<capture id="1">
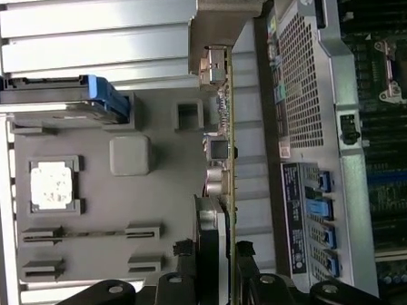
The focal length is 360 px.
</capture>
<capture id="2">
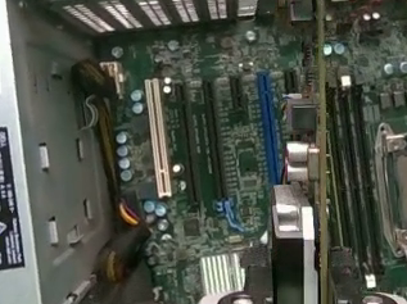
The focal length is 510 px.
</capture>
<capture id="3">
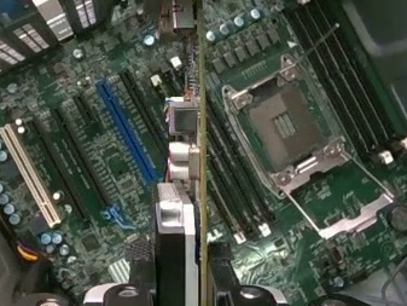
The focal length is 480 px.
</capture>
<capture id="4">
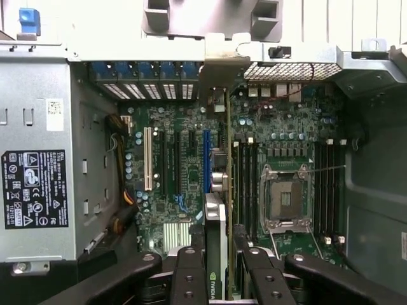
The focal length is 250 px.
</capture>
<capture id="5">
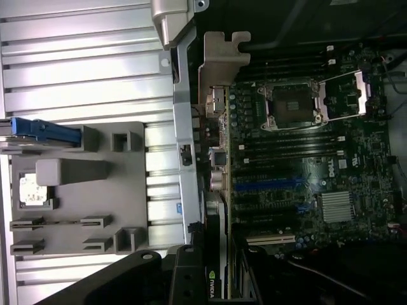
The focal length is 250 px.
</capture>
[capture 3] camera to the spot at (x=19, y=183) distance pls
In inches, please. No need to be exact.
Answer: Somewhere near 14 inches.
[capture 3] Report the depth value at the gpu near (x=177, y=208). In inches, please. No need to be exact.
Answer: 6 inches or so.
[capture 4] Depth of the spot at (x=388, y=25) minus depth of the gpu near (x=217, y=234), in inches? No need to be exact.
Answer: 10 inches farther.
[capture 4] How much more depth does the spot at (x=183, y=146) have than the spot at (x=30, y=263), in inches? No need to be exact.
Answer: 6 inches.
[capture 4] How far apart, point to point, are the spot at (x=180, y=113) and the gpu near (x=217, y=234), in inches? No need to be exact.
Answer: About 10 inches apart.
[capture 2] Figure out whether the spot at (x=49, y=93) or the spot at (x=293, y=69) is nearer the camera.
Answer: The spot at (x=49, y=93) sits closer.
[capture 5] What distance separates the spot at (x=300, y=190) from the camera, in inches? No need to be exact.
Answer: 15 inches or so.
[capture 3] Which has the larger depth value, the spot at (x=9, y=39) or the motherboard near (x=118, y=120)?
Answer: I think the motherboard near (x=118, y=120).
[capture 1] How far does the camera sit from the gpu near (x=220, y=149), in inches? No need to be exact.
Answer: 6 inches, roughly.
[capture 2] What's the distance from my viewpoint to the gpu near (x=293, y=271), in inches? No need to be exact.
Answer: Roughly 5 inches from the viewpoint.
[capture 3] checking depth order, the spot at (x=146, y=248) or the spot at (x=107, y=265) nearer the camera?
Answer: Pretty sure it's the spot at (x=146, y=248).
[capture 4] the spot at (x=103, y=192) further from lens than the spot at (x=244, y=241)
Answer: Yes.
